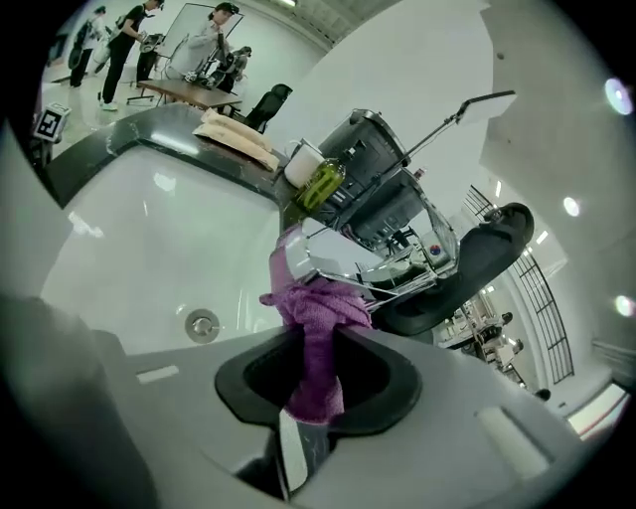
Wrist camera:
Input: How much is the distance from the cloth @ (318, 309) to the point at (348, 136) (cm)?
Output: roughly 118.2 centimetres
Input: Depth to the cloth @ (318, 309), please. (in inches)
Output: roughly 3.8 inches
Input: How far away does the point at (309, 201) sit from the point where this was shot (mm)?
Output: roughly 320 millimetres
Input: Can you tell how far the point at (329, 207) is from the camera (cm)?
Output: roughly 125.2 centimetres
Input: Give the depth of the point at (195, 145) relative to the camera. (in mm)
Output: roughly 201 millimetres
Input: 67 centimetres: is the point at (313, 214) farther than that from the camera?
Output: no
